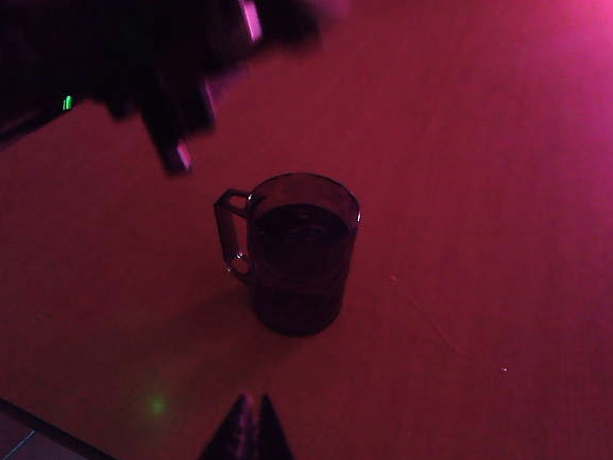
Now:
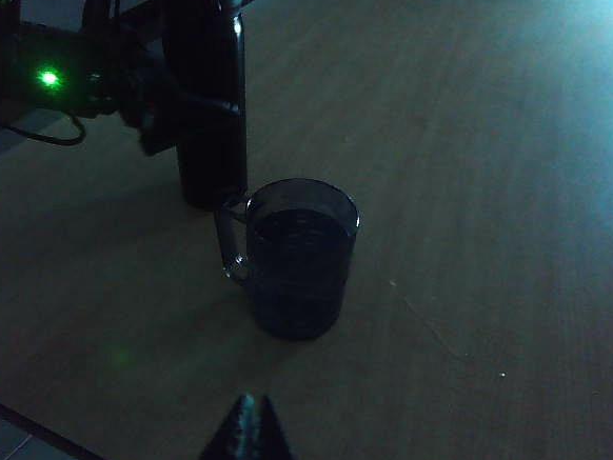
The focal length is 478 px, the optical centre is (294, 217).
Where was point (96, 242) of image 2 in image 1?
[96, 238]
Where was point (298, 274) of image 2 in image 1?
[299, 269]
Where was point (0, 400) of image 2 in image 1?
[1, 396]
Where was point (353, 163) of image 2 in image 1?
[354, 158]
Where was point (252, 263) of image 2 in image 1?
[252, 258]
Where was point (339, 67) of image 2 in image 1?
[340, 62]
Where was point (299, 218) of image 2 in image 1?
[300, 213]
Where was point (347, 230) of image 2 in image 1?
[347, 224]
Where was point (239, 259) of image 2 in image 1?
[240, 254]
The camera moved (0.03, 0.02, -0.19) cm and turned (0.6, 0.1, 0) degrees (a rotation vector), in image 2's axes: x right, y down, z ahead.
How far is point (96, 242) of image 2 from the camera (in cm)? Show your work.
Same point in image 1: (96, 238)
Lens distortion: small
With the camera's turn undone = (96, 238) rotated by (-0.6, -0.1, 0) degrees = (95, 243)
Disparity in x = 95 − 96 = -1 px, too small to triangulate
Depth ≈ 43.5 cm
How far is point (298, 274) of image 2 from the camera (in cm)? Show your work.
Same point in image 1: (299, 269)
Lens distortion: small
With the camera's turn undone = (299, 269) rotated by (-0.6, -0.1, 0) degrees = (298, 274)
Disparity in x = 298 − 298 = 0 px, too small to triangulate
Depth ≈ 31.5 cm
